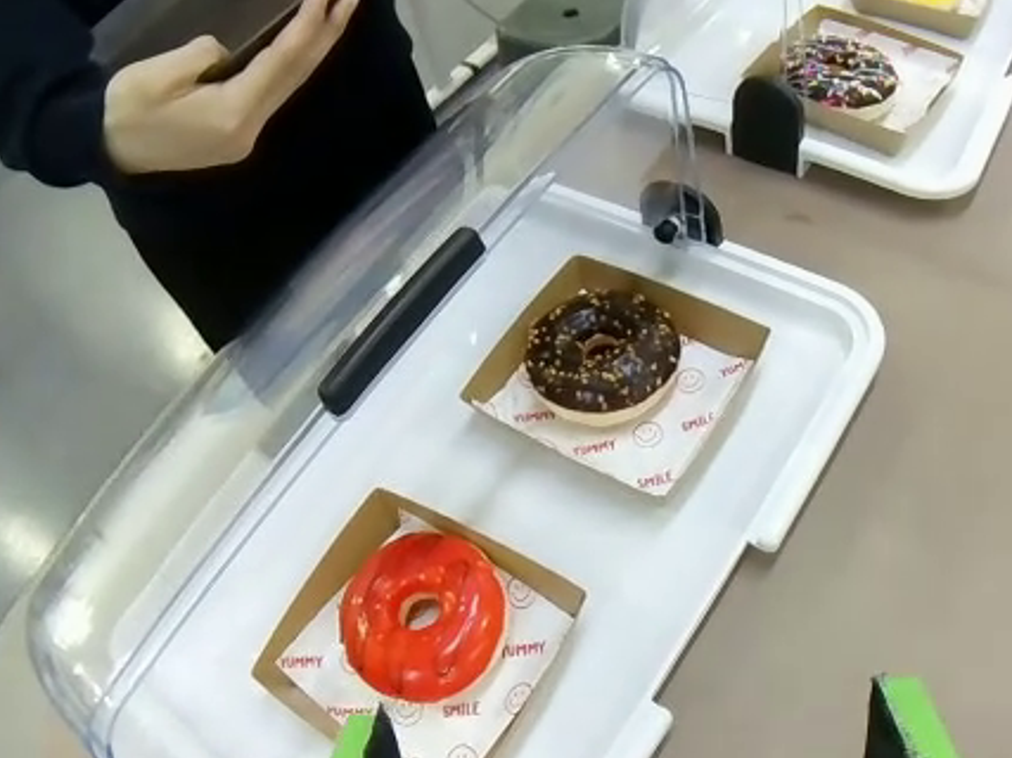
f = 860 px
If a tool must reach the red donut near (411, 664) from the side not facing the chocolate donut near (605, 351), is that right or left, from the camera's view?
Answer:
left
If the red donut near (411, 664) is to end up where the chocolate donut near (605, 351) is now, must it go left or right in the camera view?
Answer:
right
